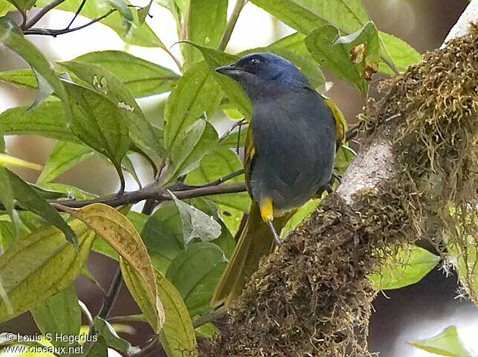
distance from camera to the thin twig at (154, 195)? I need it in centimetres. The thin twig at (154, 195) sits 54.2 centimetres from the camera.
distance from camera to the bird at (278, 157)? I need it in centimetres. The bird at (278, 157) sits 65.7 centimetres from the camera.
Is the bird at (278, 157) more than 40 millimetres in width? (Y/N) Y.
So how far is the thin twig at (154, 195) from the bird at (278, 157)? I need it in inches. The actual distance between the thin twig at (154, 195) and the bird at (278, 157) is close to 5.4 inches.
